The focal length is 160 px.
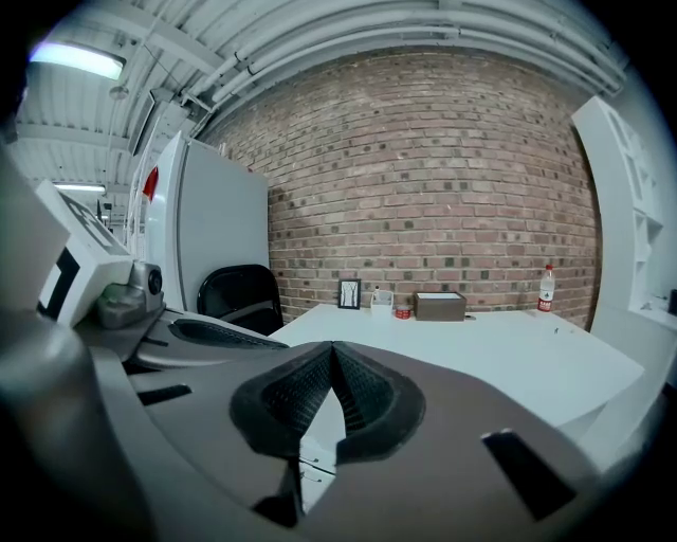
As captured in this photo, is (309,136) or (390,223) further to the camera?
(309,136)

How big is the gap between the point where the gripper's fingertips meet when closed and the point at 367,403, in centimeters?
5.0

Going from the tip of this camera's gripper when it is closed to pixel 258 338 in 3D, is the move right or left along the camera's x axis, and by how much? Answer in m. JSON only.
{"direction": "left", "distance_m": 0.053}

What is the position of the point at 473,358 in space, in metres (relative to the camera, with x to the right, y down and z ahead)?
(0.364, 0.249, 0.315)

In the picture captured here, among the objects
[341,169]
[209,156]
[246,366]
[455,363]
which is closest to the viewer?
[246,366]

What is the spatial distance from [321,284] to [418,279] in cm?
49.4

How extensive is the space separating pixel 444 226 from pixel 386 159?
1.382ft

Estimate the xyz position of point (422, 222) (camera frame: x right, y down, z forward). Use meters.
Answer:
(0.384, -0.192, 0.658)

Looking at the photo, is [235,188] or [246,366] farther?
[235,188]

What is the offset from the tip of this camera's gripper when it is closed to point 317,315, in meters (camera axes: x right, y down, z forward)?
(-0.080, 0.176, 0.596)

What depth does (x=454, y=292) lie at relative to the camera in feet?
2.023

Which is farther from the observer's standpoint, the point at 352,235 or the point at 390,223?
the point at 352,235

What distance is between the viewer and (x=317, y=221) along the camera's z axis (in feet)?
2.747

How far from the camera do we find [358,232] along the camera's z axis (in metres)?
0.767

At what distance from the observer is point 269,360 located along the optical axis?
71 mm

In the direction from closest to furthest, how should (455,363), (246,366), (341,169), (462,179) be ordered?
(246,366), (455,363), (462,179), (341,169)

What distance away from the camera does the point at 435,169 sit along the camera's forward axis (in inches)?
23.95

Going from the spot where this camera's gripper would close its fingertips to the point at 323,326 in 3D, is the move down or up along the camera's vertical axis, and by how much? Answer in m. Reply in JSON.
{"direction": "down", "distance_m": 0.185}

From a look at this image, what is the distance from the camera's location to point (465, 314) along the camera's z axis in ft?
1.892

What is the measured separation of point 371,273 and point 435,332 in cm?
38.3

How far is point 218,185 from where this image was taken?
0.554 m

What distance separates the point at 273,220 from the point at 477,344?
1134 mm

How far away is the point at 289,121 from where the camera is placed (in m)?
0.848

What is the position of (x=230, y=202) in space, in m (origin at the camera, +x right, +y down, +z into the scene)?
(-0.487, -0.286, 0.623)

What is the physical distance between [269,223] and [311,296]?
0.532m

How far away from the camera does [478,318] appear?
1.697ft

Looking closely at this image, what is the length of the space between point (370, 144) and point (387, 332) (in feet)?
2.866
